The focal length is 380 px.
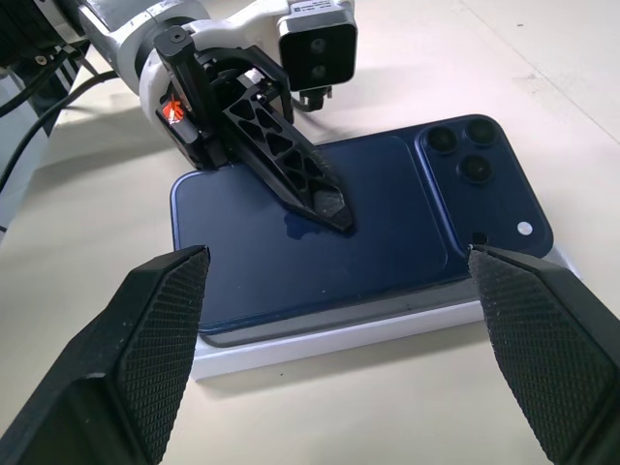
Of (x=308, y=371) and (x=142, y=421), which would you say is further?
(x=308, y=371)

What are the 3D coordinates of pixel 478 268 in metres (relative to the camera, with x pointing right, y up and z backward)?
(0.045, -0.010, -0.098)

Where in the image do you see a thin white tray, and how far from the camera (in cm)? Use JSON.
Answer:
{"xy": [320, 344], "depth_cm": 16.1}

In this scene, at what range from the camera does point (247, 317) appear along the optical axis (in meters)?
0.147

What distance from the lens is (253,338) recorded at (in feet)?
0.503

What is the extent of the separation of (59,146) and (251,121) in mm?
206

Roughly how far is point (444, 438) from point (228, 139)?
151 mm

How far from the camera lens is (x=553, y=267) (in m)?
0.076

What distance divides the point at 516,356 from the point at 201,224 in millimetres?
126

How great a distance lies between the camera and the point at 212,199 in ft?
0.555

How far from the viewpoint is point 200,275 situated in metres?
0.093

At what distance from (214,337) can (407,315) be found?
7.9cm

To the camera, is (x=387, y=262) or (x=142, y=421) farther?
(x=387, y=262)

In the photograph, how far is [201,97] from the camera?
0.157m

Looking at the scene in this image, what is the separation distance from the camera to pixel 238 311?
0.485 feet

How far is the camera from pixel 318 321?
0.153 metres

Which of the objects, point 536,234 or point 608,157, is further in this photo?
point 608,157

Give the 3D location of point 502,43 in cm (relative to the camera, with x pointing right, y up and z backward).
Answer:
(18.7, 18.0, -36.0)
